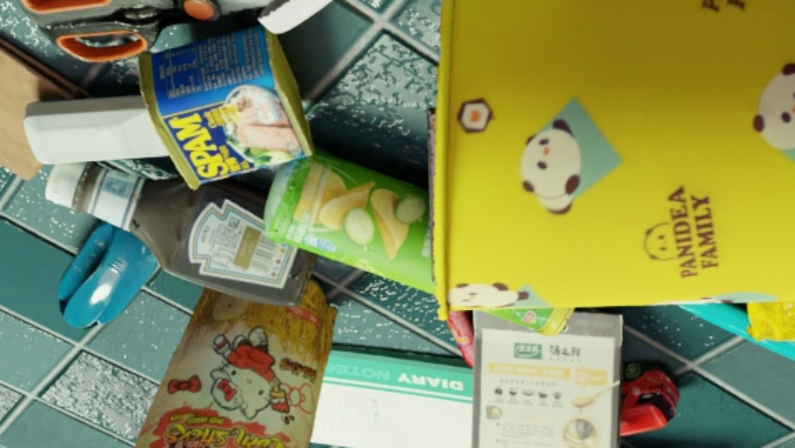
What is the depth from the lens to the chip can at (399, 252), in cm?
87.7
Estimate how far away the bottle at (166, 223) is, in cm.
90.8
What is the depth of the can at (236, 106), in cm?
79.9
